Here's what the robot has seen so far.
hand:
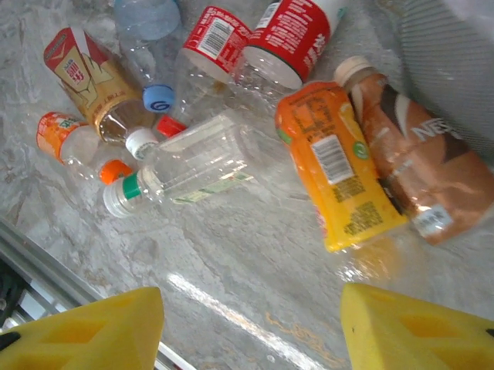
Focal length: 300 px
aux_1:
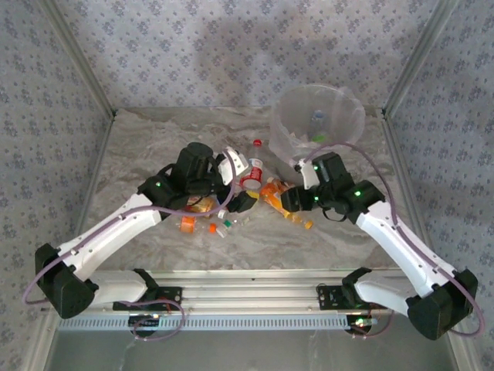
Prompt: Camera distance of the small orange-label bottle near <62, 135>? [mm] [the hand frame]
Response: 329 millimeters

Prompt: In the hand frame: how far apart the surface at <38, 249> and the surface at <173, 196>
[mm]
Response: 246 millimeters

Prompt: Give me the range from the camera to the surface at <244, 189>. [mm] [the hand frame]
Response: 302 millimeters

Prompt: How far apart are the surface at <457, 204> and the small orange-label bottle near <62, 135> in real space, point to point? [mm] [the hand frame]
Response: 369 millimeters

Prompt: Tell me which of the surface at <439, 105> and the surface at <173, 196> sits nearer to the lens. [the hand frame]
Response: the surface at <439, 105>

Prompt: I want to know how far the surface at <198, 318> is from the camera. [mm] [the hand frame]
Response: 298 millimeters

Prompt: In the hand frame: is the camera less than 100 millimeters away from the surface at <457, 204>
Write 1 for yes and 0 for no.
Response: 0

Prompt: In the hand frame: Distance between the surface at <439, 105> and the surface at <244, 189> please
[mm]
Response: 176 millimeters

